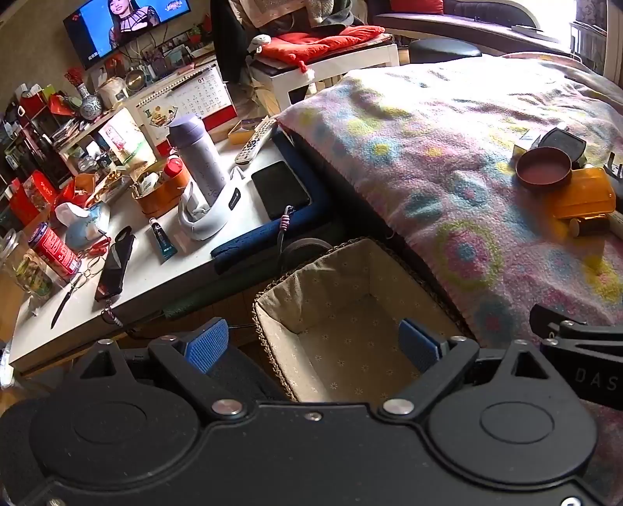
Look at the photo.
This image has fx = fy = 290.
> What's the range from the camera to point (313, 237)? Tell me briefly.
Looks like 47.5 centimeters.
> What's the range from the camera to point (191, 239)? Tell me briefly.
Looks like 49.8 centimeters.
> What's the range from the camera to point (152, 287)? Tell me briefly.
Looks like 44.7 centimeters.
> What's the range from the camera to point (461, 371)? Tell me briefly.
Looks like 7.2 centimeters.
